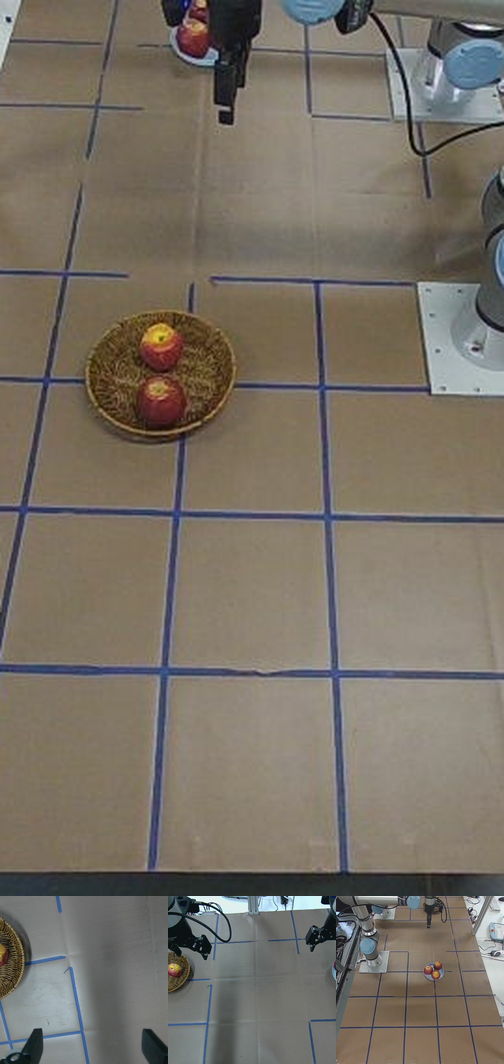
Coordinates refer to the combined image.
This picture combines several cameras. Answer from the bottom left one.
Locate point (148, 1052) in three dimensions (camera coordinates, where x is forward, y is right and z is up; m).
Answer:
(0.134, 0.052, -0.059)

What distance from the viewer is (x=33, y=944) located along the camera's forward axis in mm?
462

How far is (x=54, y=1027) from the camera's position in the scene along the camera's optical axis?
19.86 inches

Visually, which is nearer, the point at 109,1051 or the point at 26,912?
the point at 26,912

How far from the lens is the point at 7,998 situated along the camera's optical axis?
0.488 meters

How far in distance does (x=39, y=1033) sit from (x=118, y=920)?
0.403 meters

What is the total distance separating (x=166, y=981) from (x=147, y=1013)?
10.8 cm

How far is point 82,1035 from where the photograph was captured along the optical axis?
50.9 cm

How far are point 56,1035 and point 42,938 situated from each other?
11.83 inches

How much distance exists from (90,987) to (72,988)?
5.4 cm

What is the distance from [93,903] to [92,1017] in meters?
0.331

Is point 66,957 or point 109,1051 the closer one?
point 66,957

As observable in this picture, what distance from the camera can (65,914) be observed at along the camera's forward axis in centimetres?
45.0

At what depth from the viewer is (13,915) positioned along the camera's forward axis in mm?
449

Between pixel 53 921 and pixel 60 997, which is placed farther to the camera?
pixel 60 997

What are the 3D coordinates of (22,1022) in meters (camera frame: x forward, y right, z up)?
(0.502, -0.195, -0.135)

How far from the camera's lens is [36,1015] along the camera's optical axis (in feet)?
1.634

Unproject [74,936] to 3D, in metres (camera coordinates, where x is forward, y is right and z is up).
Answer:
(0.460, -0.026, 0.125)

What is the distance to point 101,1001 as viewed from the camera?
1.612 feet

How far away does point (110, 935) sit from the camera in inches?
18.11

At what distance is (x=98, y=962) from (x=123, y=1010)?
166 millimetres
